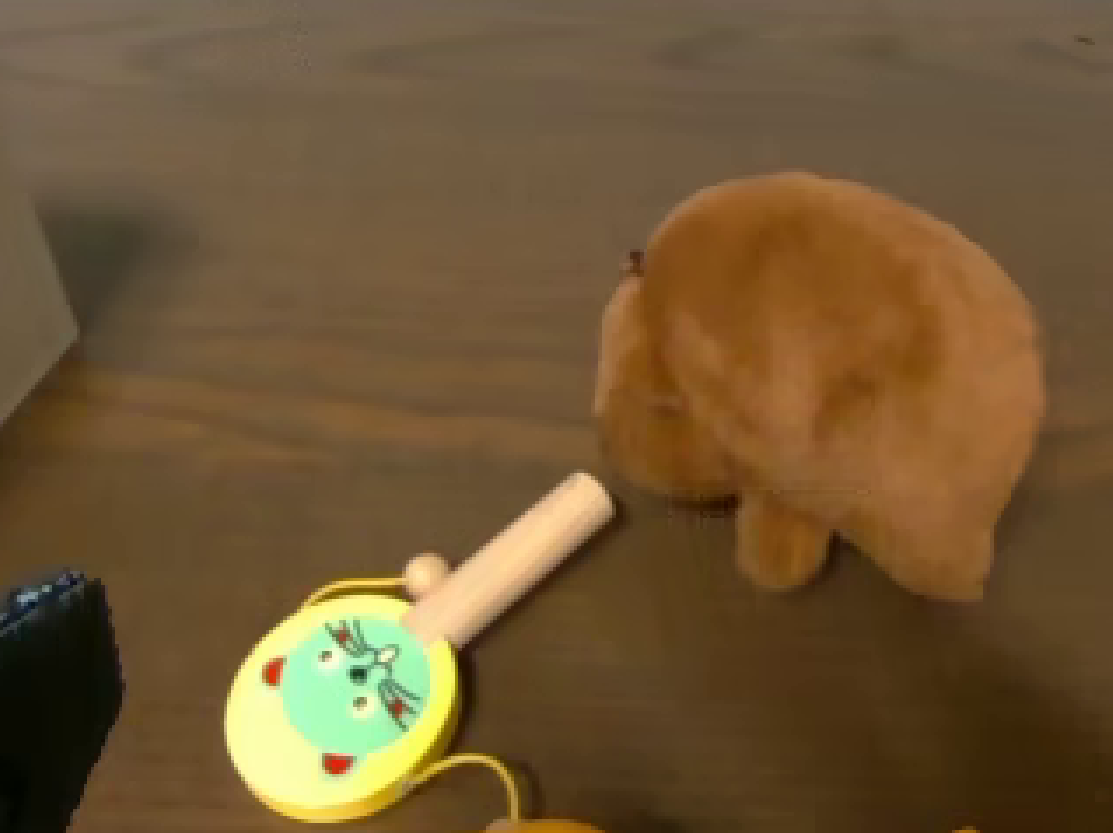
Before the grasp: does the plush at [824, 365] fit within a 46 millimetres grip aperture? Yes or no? No
